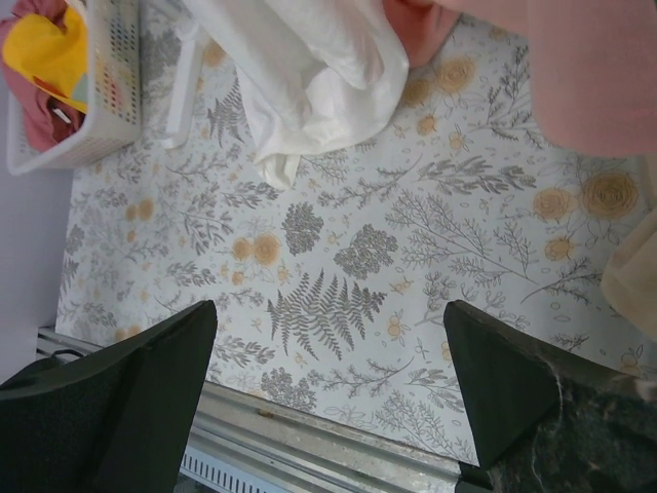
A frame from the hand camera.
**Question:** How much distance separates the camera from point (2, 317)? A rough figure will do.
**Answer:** 74 centimeters.

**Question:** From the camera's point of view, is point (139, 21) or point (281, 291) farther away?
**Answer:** Point (139, 21).

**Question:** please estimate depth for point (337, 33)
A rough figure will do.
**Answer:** 25 centimeters.

